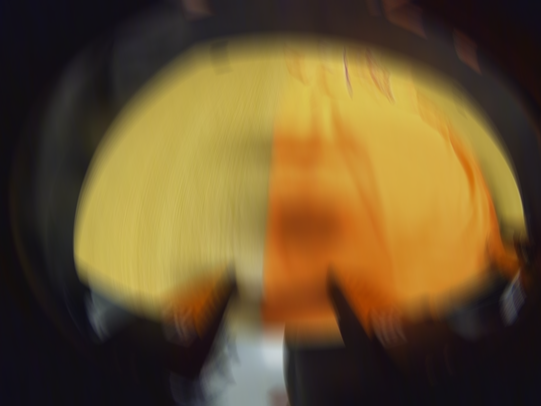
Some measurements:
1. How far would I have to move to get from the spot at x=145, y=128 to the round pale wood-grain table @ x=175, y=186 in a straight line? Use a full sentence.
In the real scene, the spot at x=145, y=128 and the round pale wood-grain table @ x=175, y=186 are separated by 18.2 centimetres, point to point.
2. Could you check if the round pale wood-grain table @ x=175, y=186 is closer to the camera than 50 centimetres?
Yep
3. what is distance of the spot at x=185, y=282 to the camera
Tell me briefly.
The spot at x=185, y=282 is at a depth of 15.6 centimetres.
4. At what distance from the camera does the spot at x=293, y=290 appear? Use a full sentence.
The z-distance from the camera to the spot at x=293, y=290 is 14.6 centimetres.
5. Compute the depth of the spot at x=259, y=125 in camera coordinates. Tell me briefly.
The spot at x=259, y=125 sits 20.5 centimetres from the camera.
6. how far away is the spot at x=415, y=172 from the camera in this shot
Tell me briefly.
The camera depth at the spot at x=415, y=172 is 17.0 centimetres.
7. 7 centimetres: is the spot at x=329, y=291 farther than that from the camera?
Yep
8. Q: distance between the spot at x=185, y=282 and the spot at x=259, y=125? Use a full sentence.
The 3D distance between the spot at x=185, y=282 and the spot at x=259, y=125 comes to 22.1 centimetres.
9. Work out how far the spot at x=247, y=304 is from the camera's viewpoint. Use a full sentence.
Seen from the camera, the spot at x=247, y=304 lies at a depth of 14.7 centimetres.
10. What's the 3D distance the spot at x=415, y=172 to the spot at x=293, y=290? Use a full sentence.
The real-world distance between the spot at x=415, y=172 and the spot at x=293, y=290 is approximately 21.2 centimetres.
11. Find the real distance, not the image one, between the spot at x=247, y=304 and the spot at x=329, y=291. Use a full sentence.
Measured in 3D, the distance from the spot at x=247, y=304 to the spot at x=329, y=291 is 7.9 centimetres.
